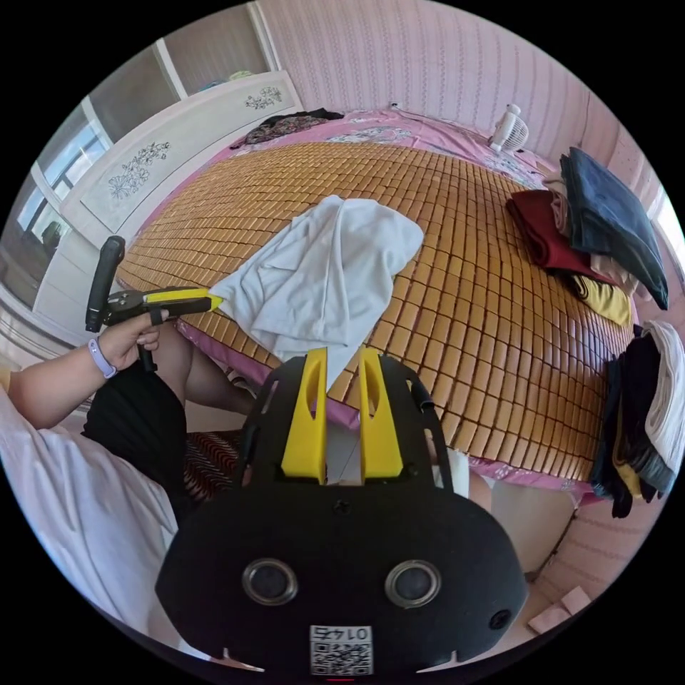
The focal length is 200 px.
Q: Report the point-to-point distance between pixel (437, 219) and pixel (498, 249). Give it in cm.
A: around 14.0 centimetres
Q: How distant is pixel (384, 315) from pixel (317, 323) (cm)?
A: around 9.5 centimetres
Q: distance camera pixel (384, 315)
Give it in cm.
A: around 27.8 centimetres
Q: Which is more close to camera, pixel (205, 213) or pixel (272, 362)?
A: pixel (272, 362)
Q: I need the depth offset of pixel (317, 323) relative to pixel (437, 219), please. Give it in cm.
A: around -6.9 centimetres
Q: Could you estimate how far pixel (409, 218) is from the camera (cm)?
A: around 34.2 centimetres
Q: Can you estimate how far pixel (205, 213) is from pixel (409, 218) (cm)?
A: around 62.0 centimetres
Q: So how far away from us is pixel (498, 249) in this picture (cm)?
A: around 29.5 centimetres
